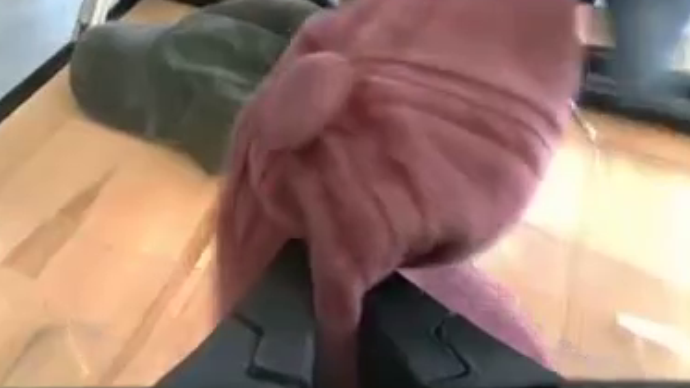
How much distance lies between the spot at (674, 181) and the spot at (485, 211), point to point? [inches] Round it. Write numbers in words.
nineteen inches
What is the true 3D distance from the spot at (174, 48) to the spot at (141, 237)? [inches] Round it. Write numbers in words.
six inches
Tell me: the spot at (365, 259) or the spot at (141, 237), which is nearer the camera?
the spot at (365, 259)
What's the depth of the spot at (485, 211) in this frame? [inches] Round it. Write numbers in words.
four inches
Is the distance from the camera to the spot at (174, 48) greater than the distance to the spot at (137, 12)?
nope
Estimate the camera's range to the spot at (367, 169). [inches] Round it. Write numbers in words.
four inches
